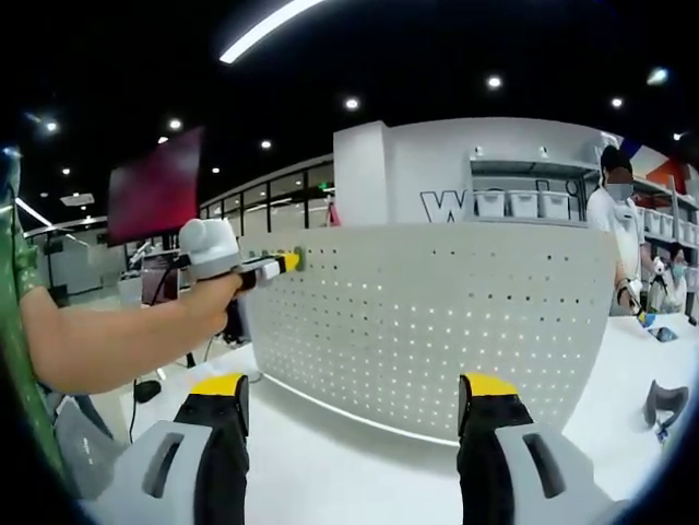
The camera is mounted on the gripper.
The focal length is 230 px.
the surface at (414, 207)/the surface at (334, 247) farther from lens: surface at (414, 207)
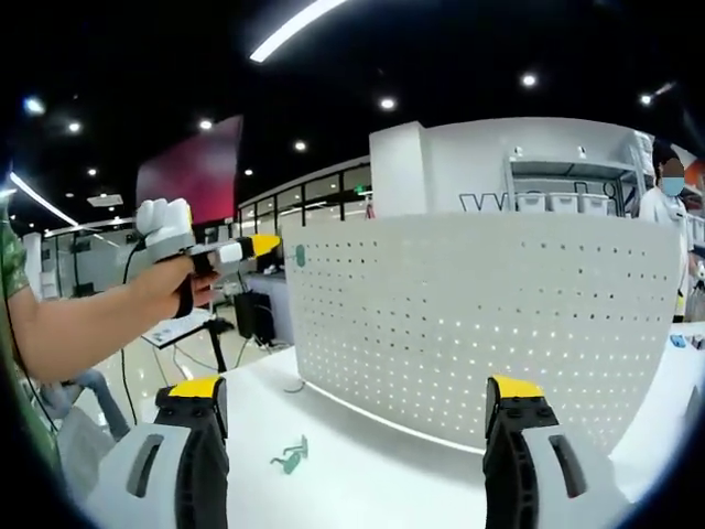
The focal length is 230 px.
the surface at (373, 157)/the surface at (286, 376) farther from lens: surface at (373, 157)
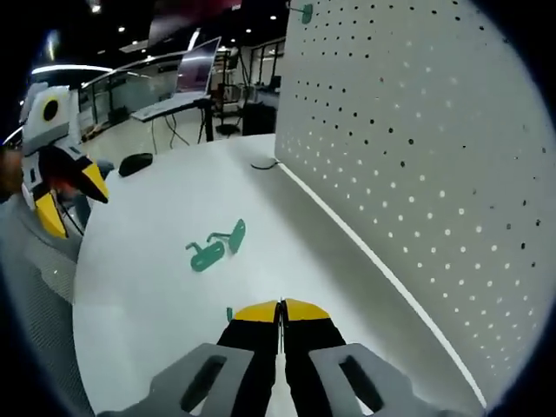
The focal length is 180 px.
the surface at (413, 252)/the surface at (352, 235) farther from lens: surface at (352, 235)
